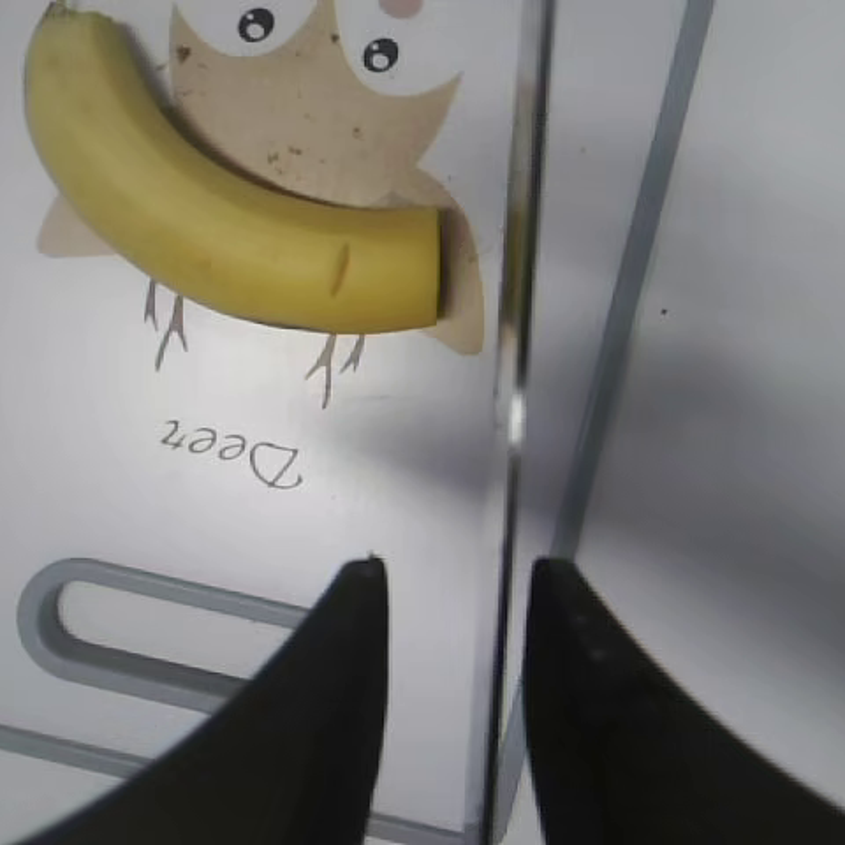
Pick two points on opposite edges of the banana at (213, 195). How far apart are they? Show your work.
True size ≈ 12.6 cm
Edges: (25, 85), (430, 323)
Apparent size = √((430 − 25)² + (323 − 85)²) = 470 px
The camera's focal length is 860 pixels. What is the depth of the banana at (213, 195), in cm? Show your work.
Depth = focal length × true size / apparent size = 860 × 12.6 / 470 = 23.1 cm
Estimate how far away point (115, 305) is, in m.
0.265
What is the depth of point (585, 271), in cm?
26.5
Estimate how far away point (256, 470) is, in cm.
27.2
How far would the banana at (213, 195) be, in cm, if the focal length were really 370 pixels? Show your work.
Depth = focal length × true size / apparent size = 370 × 12.6 / 470 = 9.9 cm
